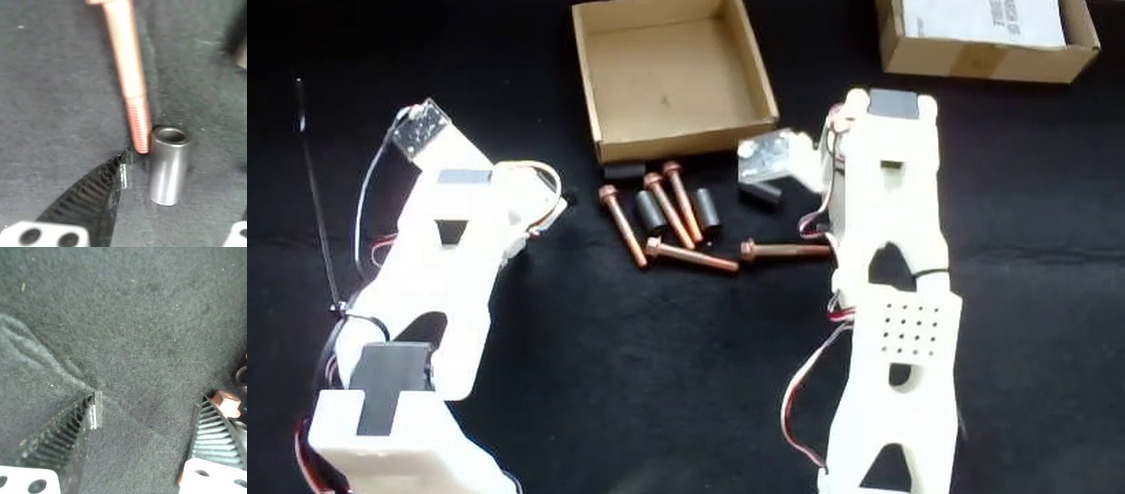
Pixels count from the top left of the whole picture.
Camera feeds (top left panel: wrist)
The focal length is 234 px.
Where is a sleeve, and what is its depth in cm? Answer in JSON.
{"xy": [169, 164], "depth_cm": 11.6}
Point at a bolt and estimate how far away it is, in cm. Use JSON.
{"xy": [129, 77], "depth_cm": 10.1}
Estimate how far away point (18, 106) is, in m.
0.121
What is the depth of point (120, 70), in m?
0.101
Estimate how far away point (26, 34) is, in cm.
10.2
